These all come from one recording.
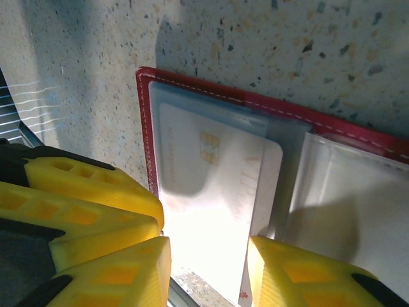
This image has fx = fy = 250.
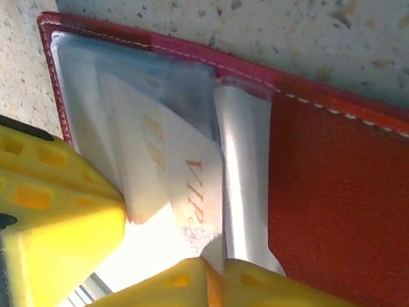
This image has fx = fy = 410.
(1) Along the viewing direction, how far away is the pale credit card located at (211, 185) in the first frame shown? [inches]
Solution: 3.8 inches
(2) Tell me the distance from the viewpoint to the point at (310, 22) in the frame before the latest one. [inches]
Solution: 2.5 inches
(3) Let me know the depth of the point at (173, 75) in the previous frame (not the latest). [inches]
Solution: 4.2 inches
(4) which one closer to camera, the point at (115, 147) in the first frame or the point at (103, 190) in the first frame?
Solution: the point at (103, 190) in the first frame
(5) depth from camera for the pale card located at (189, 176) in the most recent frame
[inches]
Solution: 4.1 inches
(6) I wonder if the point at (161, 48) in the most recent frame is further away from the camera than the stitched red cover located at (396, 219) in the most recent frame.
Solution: yep
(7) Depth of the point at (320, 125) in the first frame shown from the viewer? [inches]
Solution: 2.7 inches
